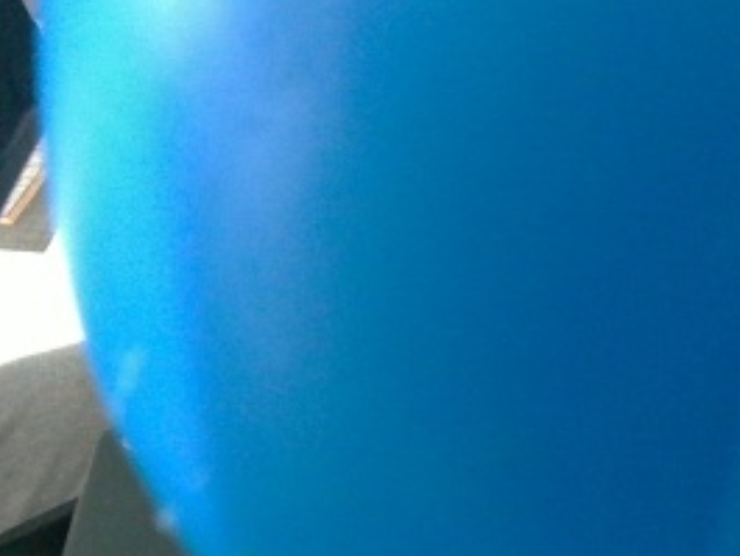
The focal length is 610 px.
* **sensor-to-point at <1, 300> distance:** 117.3 centimetres
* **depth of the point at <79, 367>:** 47.0 centimetres
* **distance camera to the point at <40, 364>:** 46.6 centimetres
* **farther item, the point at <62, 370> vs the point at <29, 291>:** The point at <29, 291>
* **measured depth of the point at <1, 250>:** 127.4 centimetres
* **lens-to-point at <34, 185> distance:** 138.5 centimetres
